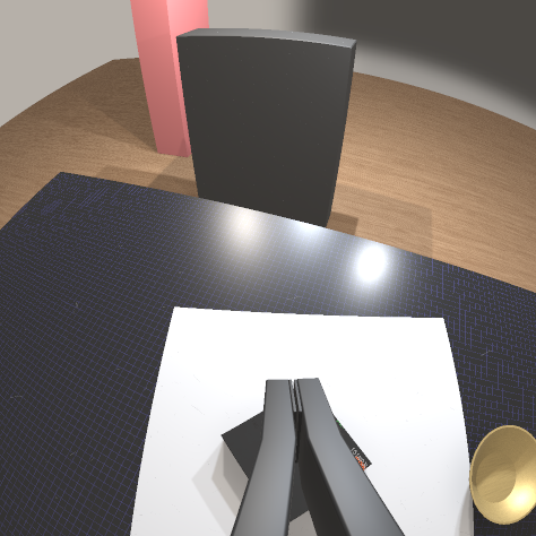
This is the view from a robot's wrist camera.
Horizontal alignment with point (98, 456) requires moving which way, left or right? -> left
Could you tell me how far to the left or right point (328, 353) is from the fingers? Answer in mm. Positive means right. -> +87
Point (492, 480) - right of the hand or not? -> Yes
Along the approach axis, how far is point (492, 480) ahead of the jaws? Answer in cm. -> 12.5
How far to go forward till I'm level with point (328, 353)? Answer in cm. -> 30.9
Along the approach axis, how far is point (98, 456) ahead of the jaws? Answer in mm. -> 180
